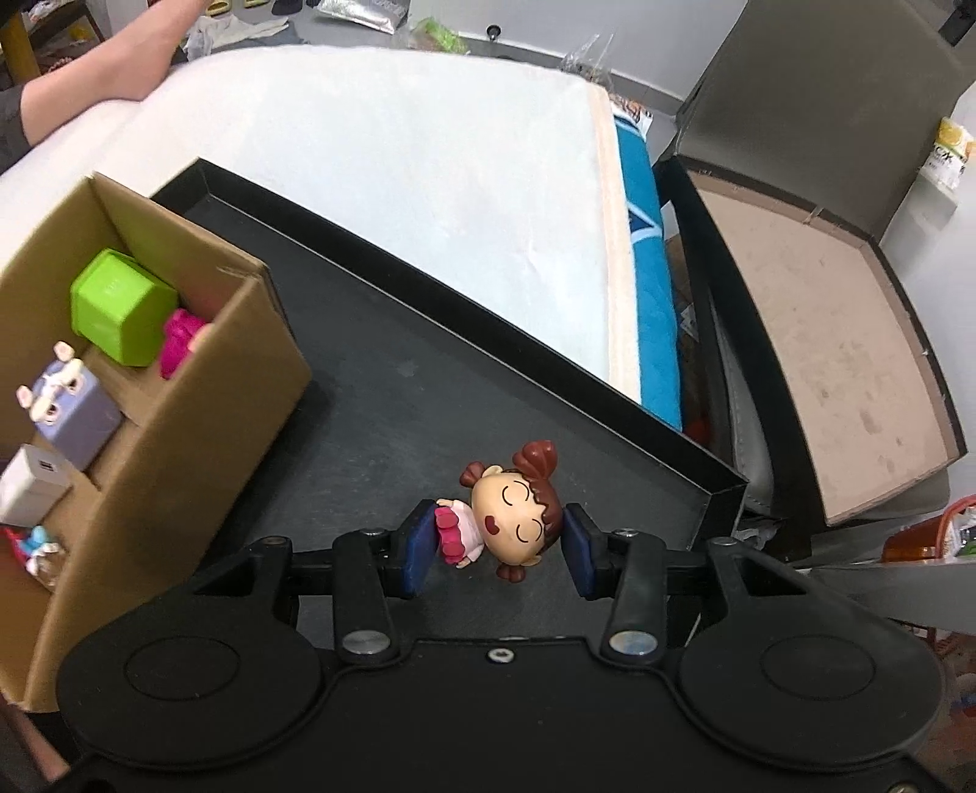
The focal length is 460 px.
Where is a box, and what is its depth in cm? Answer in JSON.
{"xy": [137, 521], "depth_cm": 11.8}
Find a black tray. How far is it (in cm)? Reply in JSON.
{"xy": [425, 383], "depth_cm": 24.8}
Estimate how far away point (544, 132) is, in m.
0.342
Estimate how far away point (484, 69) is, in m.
0.371
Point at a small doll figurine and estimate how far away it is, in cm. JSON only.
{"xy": [513, 516], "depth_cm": 12.9}
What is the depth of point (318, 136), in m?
0.301
